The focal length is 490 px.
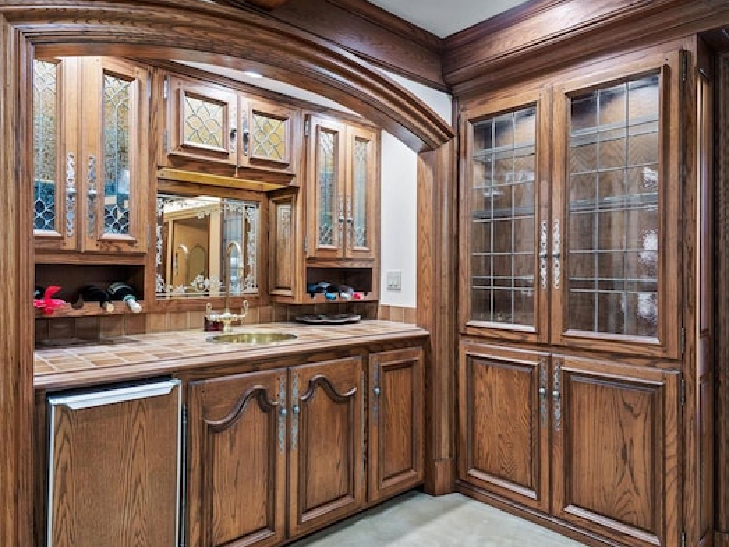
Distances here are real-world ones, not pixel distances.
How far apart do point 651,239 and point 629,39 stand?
3.00ft

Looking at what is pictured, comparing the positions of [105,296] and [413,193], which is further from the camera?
[413,193]

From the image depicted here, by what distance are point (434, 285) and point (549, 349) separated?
738mm

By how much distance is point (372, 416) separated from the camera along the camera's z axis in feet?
8.67

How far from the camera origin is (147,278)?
8.24ft

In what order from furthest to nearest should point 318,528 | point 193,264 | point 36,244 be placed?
point 193,264 → point 318,528 → point 36,244

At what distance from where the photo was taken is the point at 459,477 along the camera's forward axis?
117 inches

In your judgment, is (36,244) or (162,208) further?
(162,208)

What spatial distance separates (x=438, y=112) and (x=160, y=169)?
1609mm

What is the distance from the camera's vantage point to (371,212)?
3.43 m

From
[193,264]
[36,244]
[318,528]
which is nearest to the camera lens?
[36,244]

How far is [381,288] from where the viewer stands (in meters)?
3.43

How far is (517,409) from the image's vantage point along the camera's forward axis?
269cm

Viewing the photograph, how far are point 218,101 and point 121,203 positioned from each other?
2.60ft

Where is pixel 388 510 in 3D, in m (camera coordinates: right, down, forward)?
(0.13, 1.31, 2.74)

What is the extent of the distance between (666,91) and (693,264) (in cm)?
75

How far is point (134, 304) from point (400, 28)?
78.6 inches

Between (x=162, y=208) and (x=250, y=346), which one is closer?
(x=250, y=346)

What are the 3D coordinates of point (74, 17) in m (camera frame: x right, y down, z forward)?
(-0.94, -0.83, 1.54)

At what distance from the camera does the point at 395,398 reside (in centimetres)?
277

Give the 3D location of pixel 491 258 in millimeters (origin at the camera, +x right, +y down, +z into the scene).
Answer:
(731, -86, 2848)

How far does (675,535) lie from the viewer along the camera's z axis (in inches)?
84.5

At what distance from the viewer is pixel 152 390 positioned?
1786 mm
